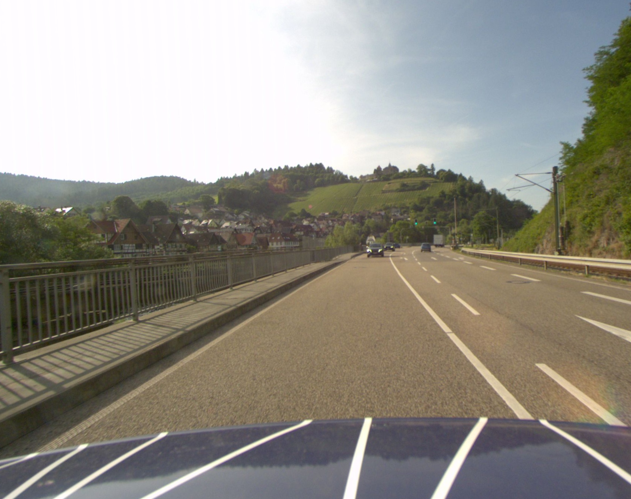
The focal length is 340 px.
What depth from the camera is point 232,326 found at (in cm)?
759

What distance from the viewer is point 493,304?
7.83m

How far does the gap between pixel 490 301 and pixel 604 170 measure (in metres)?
22.9

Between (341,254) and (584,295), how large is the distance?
33.2m

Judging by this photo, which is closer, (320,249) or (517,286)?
(517,286)

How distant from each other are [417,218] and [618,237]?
54583 mm

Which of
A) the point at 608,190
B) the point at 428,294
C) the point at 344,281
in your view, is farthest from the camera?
the point at 608,190

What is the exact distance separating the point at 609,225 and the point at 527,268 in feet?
28.3

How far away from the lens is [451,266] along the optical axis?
761 inches

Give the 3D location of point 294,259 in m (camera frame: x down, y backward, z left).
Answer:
(0.58, -19.95, 1.00)

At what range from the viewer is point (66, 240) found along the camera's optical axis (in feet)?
175

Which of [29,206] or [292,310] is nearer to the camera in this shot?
[292,310]

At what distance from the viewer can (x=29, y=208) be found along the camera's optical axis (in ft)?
153

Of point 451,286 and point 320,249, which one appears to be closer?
point 451,286

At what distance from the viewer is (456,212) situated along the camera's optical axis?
7180 cm

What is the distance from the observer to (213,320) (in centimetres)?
745

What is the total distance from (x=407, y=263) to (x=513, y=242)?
92.6 feet

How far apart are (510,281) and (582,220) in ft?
55.1

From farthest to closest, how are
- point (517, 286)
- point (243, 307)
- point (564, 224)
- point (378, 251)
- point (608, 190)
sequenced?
point (378, 251), point (564, 224), point (608, 190), point (517, 286), point (243, 307)

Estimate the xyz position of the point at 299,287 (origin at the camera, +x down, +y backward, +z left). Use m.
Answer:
(1.50, -13.65, 0.49)

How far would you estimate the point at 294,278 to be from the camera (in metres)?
15.4

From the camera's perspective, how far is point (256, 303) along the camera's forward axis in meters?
9.24

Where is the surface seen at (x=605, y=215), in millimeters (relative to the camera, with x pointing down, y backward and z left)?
(-2266, -20228, -19676)
